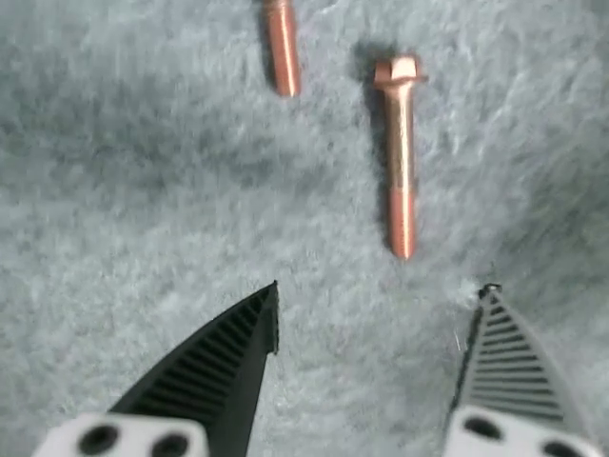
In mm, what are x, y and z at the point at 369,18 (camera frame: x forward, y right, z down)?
(147, 22, -71)

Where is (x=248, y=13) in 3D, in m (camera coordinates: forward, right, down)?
(0.148, -0.019, -0.073)

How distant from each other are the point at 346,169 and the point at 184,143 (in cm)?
6.2

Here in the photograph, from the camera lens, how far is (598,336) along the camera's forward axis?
18.3 centimetres

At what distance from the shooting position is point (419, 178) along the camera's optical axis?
164 millimetres

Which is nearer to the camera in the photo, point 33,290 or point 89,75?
point 89,75

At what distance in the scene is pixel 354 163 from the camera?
163mm

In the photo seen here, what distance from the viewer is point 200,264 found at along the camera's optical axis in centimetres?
17.8

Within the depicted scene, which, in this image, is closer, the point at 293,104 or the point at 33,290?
the point at 293,104

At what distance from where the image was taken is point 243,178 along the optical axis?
16.6 cm

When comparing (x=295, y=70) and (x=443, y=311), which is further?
(x=443, y=311)

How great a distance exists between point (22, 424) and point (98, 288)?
91mm

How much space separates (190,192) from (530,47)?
0.133 m

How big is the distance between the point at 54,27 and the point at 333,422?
0.198 metres

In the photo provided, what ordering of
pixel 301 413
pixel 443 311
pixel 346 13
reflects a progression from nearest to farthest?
pixel 346 13
pixel 443 311
pixel 301 413

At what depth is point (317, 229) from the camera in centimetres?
17.2

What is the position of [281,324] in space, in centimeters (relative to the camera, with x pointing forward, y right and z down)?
(18.6, -1.0, 4.2)

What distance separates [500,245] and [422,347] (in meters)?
0.055

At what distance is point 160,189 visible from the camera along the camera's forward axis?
168 mm

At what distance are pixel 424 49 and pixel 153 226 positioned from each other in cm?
12.2

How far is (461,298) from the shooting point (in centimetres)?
18.0

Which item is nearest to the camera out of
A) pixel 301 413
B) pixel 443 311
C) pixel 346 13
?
pixel 346 13

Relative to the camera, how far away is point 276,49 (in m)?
0.145
